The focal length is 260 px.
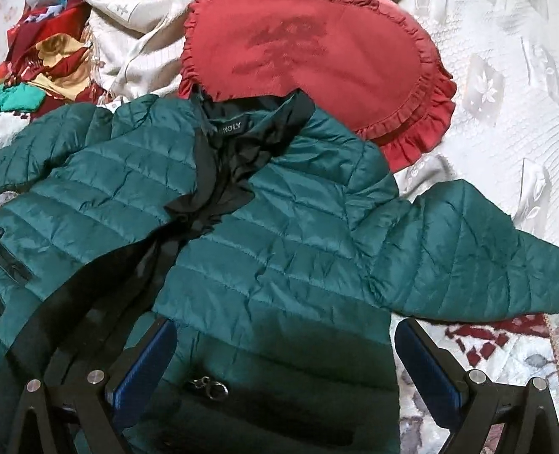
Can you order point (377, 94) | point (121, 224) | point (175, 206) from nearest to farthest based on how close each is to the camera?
point (121, 224)
point (175, 206)
point (377, 94)

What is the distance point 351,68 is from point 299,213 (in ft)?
0.672

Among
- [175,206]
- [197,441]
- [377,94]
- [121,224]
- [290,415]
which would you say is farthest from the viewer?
[377,94]

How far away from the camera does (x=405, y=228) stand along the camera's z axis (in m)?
0.266

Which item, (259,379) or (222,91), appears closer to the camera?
(259,379)

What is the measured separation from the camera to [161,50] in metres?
0.384

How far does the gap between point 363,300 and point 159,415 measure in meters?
0.201

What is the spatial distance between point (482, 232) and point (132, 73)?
623mm

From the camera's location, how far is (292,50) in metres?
0.284

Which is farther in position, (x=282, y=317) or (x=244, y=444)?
(x=282, y=317)

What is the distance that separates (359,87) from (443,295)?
0.903 ft

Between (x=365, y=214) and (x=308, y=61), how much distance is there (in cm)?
21.2

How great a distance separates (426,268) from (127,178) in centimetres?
35.7

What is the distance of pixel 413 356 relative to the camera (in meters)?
0.086

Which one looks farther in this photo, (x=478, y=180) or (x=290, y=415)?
(x=478, y=180)

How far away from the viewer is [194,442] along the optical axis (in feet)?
0.324

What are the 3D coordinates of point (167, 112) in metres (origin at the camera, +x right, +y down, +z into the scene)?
(-0.173, -0.182, 0.352)

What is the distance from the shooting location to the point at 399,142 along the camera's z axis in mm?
346

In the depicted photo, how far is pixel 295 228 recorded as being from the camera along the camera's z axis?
0.952 ft

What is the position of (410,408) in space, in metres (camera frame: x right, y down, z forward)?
(0.120, 0.163, 0.172)

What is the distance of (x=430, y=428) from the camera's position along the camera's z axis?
156 millimetres

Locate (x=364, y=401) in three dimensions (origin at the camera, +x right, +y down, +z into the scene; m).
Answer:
(0.060, 0.122, 0.146)

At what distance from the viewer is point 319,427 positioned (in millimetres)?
125
